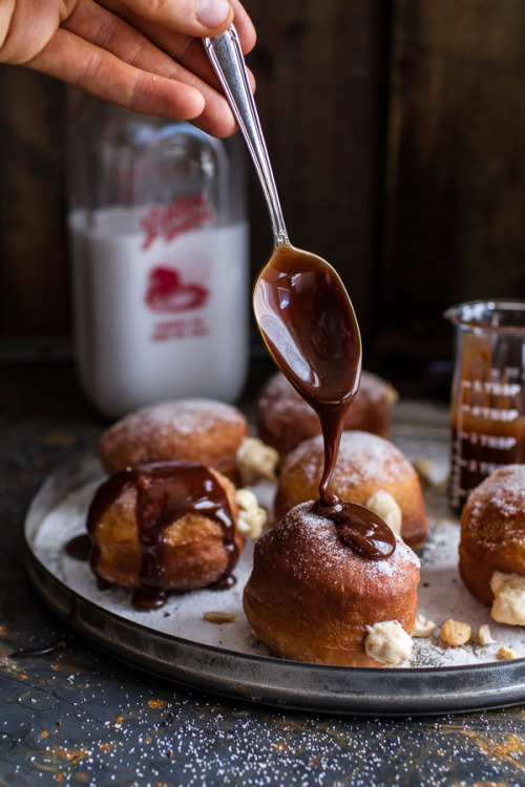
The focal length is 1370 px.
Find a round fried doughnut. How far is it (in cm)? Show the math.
Pixel: (326, 592)
Edges: (250, 577), (416, 609)
Size in the image = √((416 − 250)² + (609 − 577)²) = 169 px
Physical size ≈ 6.5 cm
Distance from the camera = focal length × physical size / size in the image = 1370 × 6.5 / 169 = 52.7 cm
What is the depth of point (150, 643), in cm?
53.0
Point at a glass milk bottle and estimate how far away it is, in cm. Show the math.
Pixel: (156, 260)
Edges: (141, 115), (169, 396)
Size in the image = √((169 − 141)² + (396 − 115)²) = 282 px
Physical size ≈ 16.5 cm
Distance from the camera = focal length × physical size / size in the image = 1370 × 16.5 / 282 = 80.2 cm
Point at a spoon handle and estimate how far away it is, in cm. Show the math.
Pixel: (246, 118)
Edges: (221, 36), (286, 241)
Size in the image = √((286 − 221)² + (241 − 36)²) = 215 px
Physical size ≈ 9.0 cm
Distance from the camera = focal length × physical size / size in the image = 1370 × 9.0 / 215 = 57.3 cm
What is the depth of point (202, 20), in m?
0.554
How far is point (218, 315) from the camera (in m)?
0.818
